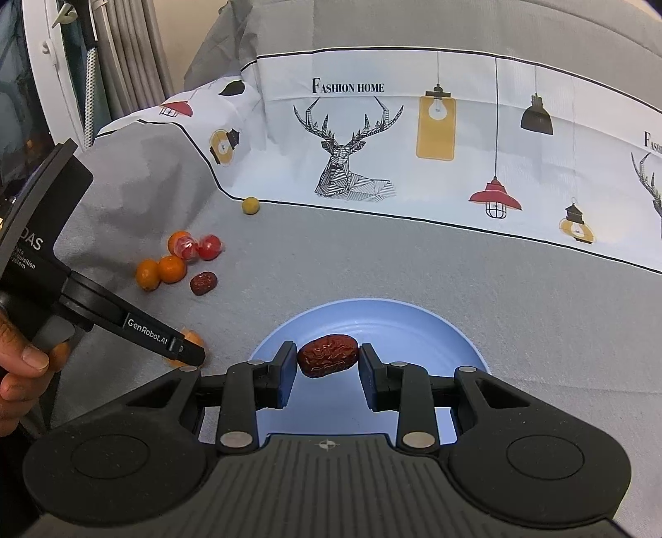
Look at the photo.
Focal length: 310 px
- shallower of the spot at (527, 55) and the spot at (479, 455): the spot at (479, 455)
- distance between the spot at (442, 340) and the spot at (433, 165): 296 millimeters
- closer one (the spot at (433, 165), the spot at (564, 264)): the spot at (564, 264)
